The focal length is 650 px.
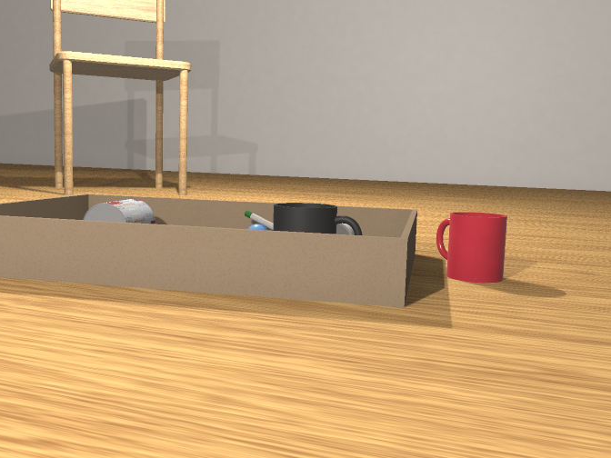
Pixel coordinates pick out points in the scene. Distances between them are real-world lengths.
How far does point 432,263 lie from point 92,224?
51.1cm

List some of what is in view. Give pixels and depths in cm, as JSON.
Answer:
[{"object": "mug", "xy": [474, 246], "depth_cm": 85.9}]

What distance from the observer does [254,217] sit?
1095 mm

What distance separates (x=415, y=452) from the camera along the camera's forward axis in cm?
36.3

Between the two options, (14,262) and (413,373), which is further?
(14,262)

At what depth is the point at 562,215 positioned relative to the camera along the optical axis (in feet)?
6.428

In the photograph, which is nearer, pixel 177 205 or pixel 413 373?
pixel 413 373

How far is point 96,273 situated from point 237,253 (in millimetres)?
176

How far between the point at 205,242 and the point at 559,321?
391mm

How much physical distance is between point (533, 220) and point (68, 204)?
1219 mm

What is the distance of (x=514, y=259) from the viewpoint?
1.073m

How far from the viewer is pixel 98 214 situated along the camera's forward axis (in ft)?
3.272

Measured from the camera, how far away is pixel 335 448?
36.4cm

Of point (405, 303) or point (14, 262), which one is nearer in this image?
point (405, 303)

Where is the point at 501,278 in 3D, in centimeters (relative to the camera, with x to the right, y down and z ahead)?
(26.3, 6.7, 87.7)

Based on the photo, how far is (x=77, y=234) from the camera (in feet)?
2.539

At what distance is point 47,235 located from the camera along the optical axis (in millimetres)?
782

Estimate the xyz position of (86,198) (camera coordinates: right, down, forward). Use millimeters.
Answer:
(-397, -55, 1188)
